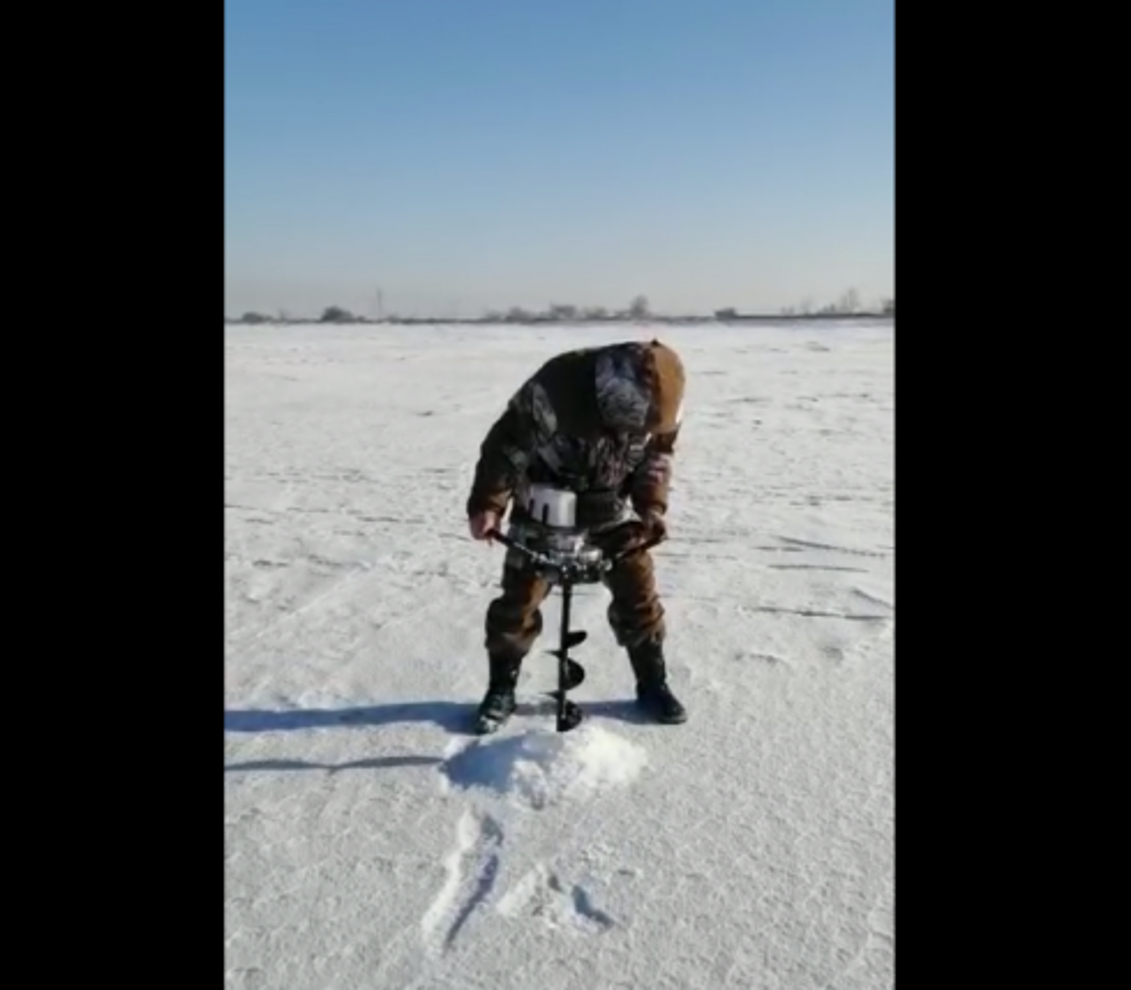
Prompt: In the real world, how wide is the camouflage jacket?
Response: Approximately 55cm.

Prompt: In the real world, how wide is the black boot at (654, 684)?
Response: Approximately 11cm.

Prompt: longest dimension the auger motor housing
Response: Approximately 35cm.

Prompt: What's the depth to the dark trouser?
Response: Approximately 466cm.

